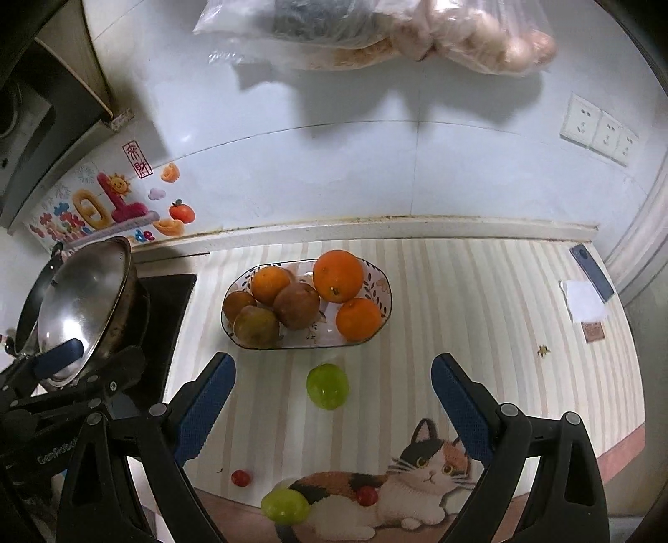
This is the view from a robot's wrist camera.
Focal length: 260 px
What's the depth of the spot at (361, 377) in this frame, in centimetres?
Close to 35 cm.
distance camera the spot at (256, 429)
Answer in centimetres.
Looks like 32 cm.
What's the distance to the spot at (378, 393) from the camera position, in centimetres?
It's 34 cm away.
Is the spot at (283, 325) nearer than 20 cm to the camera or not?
no
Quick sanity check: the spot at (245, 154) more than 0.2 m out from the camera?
yes
